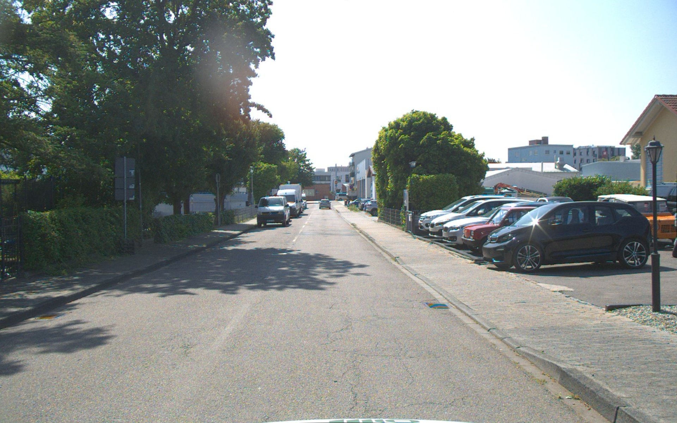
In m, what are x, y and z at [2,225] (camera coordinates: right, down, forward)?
(-7.10, 0.35, 11.84)

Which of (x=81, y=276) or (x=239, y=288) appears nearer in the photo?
(x=239, y=288)

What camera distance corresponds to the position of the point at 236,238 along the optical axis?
2711 cm

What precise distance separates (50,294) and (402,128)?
23688 mm

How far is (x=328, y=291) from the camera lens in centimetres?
1049

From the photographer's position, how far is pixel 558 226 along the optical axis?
1341 centimetres

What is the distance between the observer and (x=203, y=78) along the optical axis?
1987cm

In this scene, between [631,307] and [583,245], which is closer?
[631,307]

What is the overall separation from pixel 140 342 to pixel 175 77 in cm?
1487

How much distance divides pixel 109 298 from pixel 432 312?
582 centimetres

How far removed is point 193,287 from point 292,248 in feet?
29.6

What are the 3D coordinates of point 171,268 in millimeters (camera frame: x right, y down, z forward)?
(-4608, 1542, 15194)

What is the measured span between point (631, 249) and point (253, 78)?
14757mm

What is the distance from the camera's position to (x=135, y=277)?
1333 cm

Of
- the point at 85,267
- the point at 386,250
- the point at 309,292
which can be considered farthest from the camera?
the point at 386,250

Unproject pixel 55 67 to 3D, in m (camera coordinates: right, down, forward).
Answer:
(-6.47, -3.01, 12.79)

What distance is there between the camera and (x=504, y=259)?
13.7 m

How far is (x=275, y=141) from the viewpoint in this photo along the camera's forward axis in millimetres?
76464

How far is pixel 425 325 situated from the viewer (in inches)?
302

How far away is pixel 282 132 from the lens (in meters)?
78.9

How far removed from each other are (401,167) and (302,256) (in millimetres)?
14706

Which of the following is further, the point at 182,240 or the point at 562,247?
the point at 182,240

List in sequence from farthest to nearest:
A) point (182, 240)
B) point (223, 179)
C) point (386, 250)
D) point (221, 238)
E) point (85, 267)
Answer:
point (223, 179) > point (221, 238) > point (182, 240) > point (386, 250) > point (85, 267)
